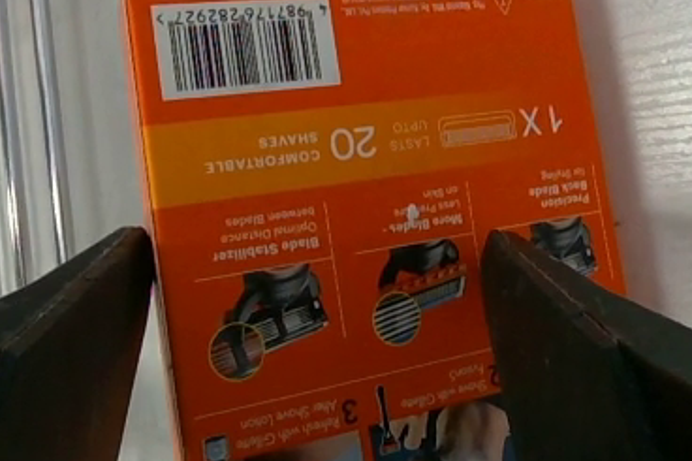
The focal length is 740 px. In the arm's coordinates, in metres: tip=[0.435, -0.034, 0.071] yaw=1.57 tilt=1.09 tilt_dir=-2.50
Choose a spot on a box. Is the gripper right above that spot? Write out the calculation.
Box: at (343, 128)
Going straight down, the gripper lands at: (305, 233)
Gap right in the image ≈ 0.007 m
Gap up in the image ≈ 0.021 m
Image right, in the arm's axes = (cos(yaw), sin(yaw)) = (cos(1.57), sin(1.57)) = (0.001, 1.000)
Image up, in the arm's axes = (-sin(yaw), cos(yaw)) = (-1.000, 0.001)
Move = gap right × image right + gap up × image up = 0.007 × (0.001, 1.000) + 0.021 × (-1.000, 0.001) = (-0.021, 0.007) m
New position = tip + move = (0.435, -0.034) + (-0.021, 0.007) = (0.414, -0.027) m
Distance to move = √((-0.021)² + 0.007²) = 0.022 m
Lined up (within 0.02 m)? 0.022 ≥ 0.02, so no
